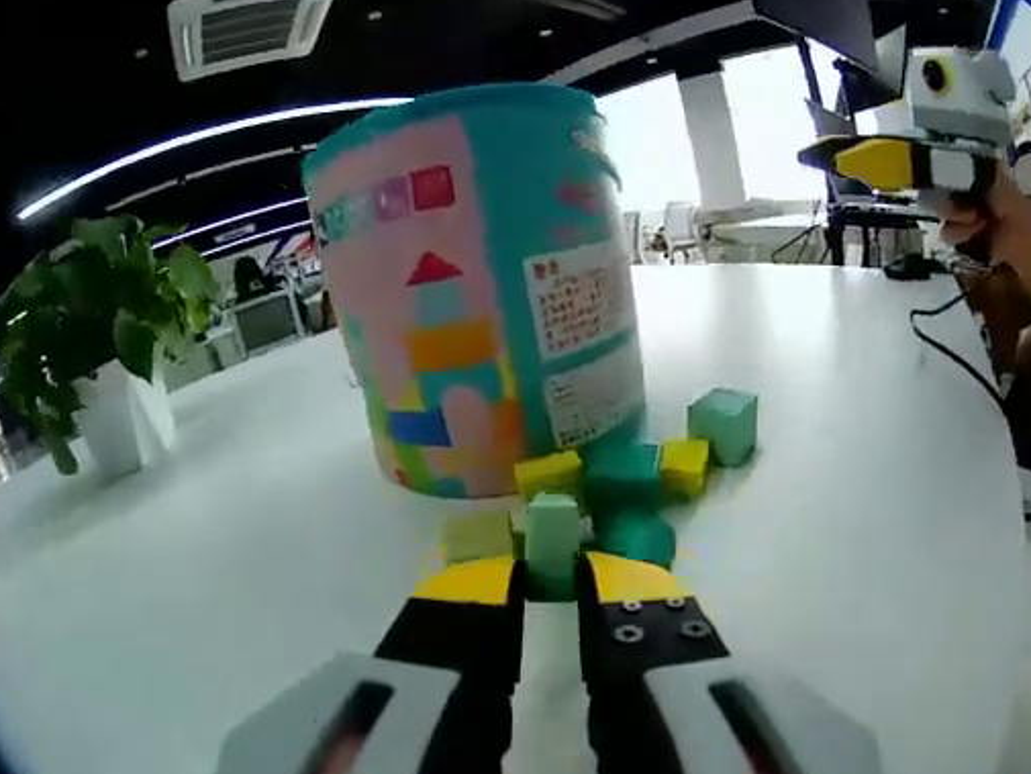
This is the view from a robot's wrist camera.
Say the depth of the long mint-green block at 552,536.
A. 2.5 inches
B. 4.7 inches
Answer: B.
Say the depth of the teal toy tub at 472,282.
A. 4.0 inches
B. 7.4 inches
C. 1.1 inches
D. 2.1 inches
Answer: B.
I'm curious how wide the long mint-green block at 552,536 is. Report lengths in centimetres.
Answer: 1.5 centimetres
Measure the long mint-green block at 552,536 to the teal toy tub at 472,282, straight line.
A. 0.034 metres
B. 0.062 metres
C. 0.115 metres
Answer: C.
